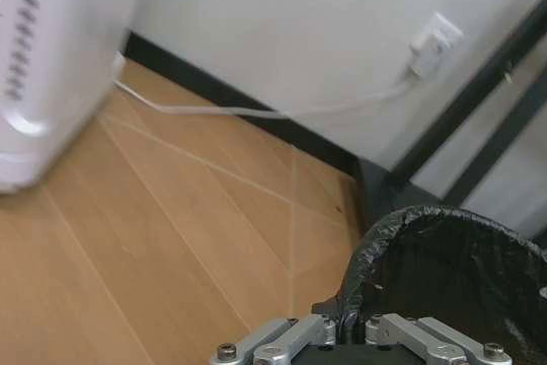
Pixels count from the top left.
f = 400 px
| the outlet seen at (440,35) real width | 8.0 centimeters |
| farther from viewpoint the trash bin seen at (447,264) vs the outlet seen at (440,35) | The outlet |
| straight-line distance the outlet seen at (440,35) to the trash bin seen at (447,264) | 73.5 centimeters |
